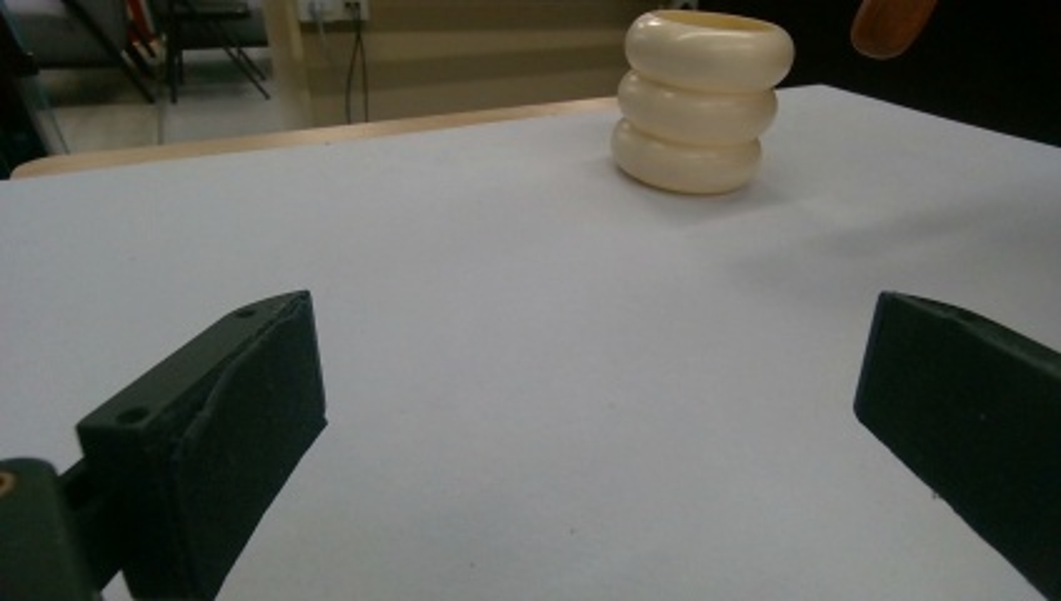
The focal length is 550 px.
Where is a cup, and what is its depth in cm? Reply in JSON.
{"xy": [704, 101], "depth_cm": 32.5}
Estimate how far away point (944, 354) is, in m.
0.08
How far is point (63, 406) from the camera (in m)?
0.18
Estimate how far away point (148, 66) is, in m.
3.18
